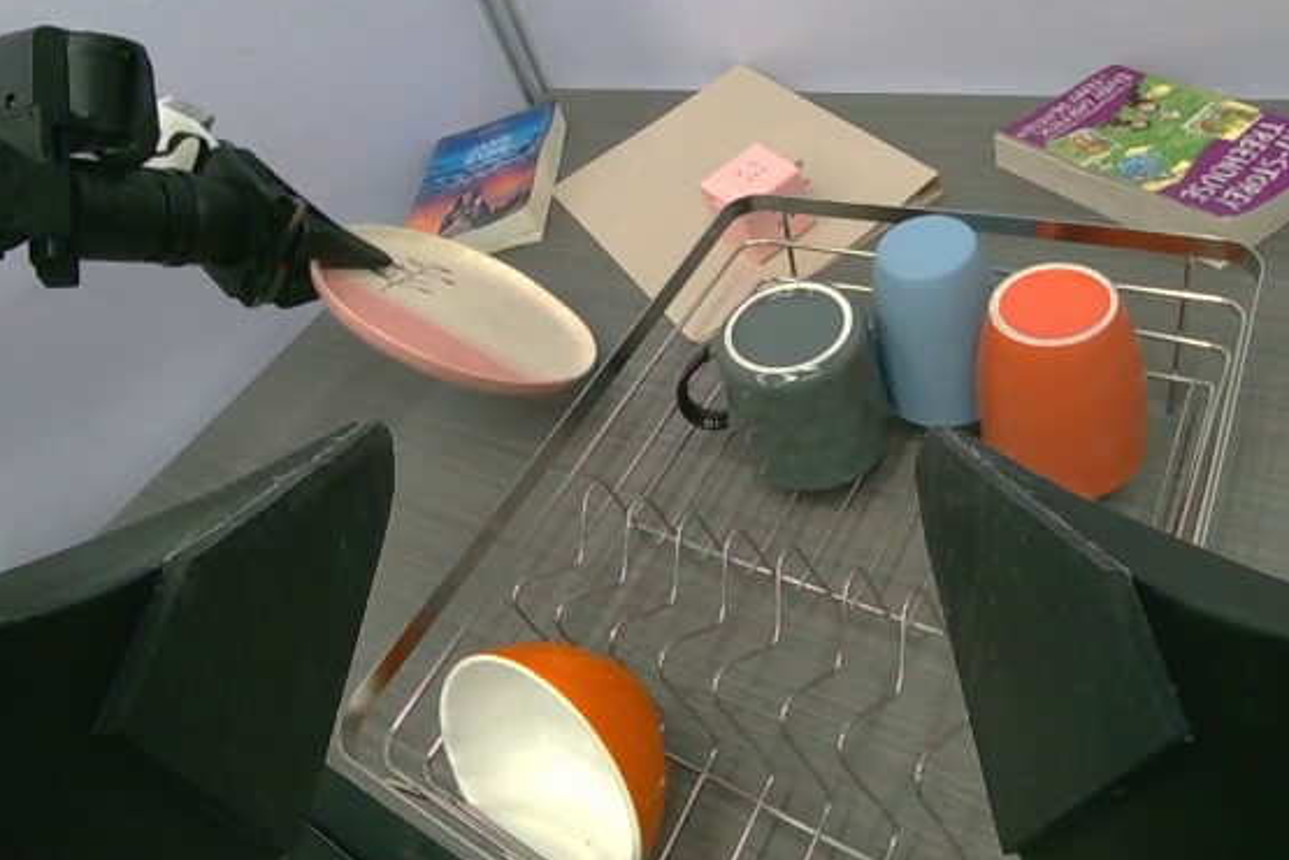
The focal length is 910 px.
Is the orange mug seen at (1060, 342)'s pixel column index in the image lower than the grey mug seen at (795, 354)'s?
no

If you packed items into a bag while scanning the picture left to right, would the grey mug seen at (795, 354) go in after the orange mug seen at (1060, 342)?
no

